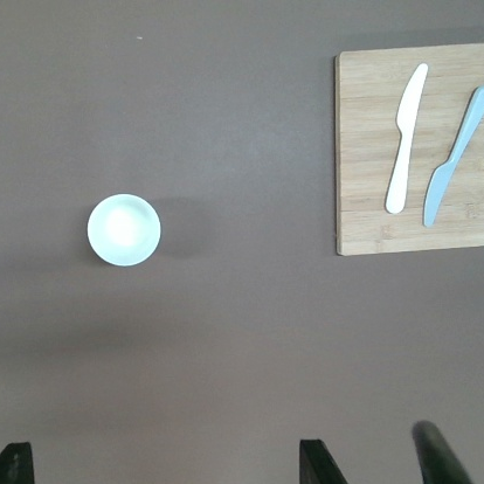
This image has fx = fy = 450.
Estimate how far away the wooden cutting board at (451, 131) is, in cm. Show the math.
Actual span ≈ 24.0 cm
Edge pixels: (446, 45), (458, 247)
Apparent span = sqrt((458 - 446)^2 + (247 - 45)^2) = 202 px
Distance from the camera = focal length * actual span / apparent span = 450 * 24.0 / 202 = 53.5 cm
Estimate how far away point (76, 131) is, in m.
0.535
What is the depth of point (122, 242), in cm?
49.5
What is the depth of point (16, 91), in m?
0.523
